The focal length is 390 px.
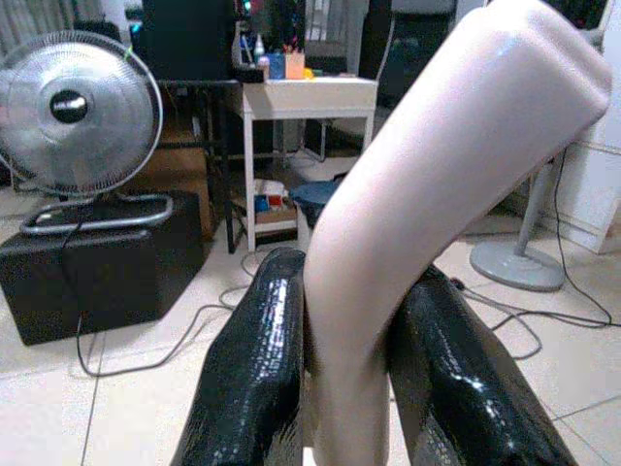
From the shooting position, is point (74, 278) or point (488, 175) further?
point (74, 278)

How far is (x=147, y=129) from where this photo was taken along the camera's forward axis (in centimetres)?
104.4

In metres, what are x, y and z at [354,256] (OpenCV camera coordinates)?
(0.007, 0.004, 0.066)

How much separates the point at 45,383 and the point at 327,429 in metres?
1.13

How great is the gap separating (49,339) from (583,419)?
1367mm

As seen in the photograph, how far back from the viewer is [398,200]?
0.06 meters

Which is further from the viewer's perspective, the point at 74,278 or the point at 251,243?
the point at 251,243

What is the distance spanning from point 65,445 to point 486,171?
3.419ft

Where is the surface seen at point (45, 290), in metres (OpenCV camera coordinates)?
(-0.686, 0.154, 1.003)

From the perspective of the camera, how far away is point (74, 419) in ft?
2.86

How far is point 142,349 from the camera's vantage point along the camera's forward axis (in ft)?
3.46

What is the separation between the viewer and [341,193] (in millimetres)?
70

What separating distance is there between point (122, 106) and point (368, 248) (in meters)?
1.14

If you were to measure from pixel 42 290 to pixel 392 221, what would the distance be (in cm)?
118.2

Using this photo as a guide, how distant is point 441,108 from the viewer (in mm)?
62

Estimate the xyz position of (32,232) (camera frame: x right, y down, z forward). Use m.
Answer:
(-0.719, 0.004, 1.003)

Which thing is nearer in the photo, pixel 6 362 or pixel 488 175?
pixel 488 175

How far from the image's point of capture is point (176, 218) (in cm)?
118.7

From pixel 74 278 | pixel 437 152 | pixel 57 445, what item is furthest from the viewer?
pixel 74 278

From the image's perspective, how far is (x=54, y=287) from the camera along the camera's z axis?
1010 millimetres

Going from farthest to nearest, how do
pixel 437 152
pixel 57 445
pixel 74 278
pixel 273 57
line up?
pixel 273 57, pixel 74 278, pixel 57 445, pixel 437 152

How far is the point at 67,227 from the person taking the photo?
1022 mm

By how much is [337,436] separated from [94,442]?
966 millimetres
